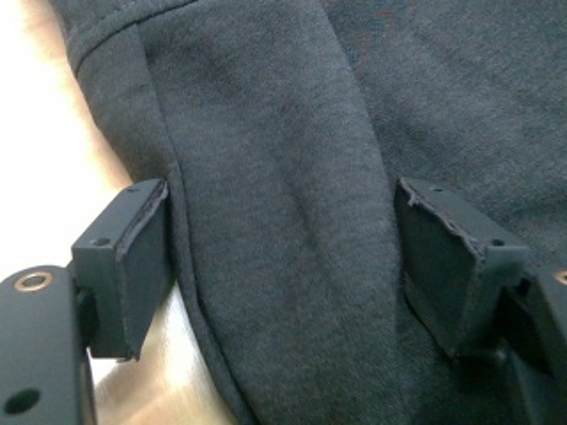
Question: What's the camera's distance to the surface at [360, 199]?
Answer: Measured from the camera, the surface at [360, 199] is 10.0 centimeters away.

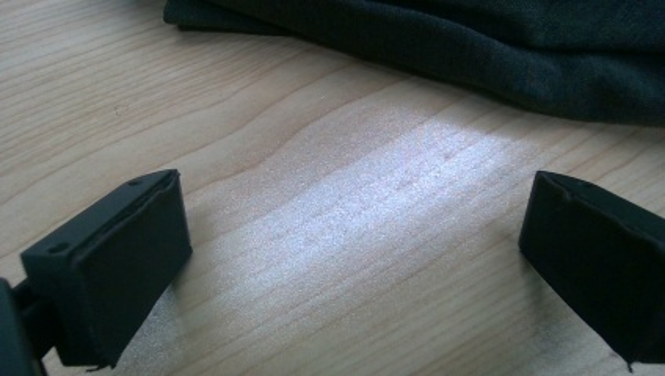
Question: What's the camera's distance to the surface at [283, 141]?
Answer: Measured from the camera, the surface at [283, 141] is 11.1 centimeters away.

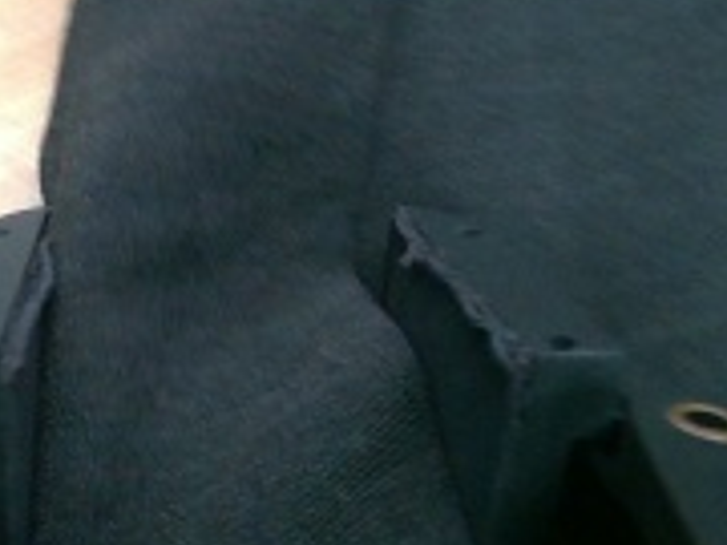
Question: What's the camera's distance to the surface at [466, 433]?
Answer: Measured from the camera, the surface at [466, 433] is 8.8 centimeters away.

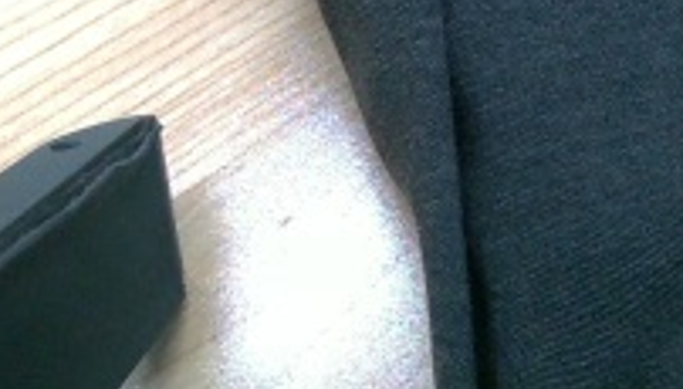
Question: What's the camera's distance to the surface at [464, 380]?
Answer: Measured from the camera, the surface at [464, 380] is 7.6 centimeters away.

